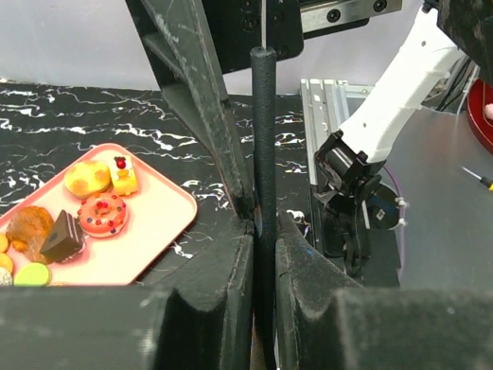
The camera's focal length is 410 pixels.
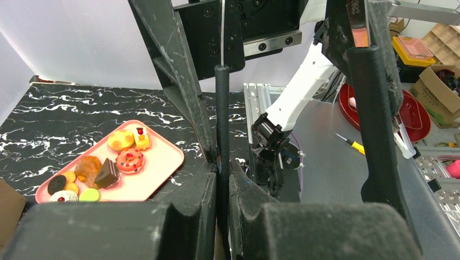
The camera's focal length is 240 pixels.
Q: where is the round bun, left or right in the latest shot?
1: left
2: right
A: 1
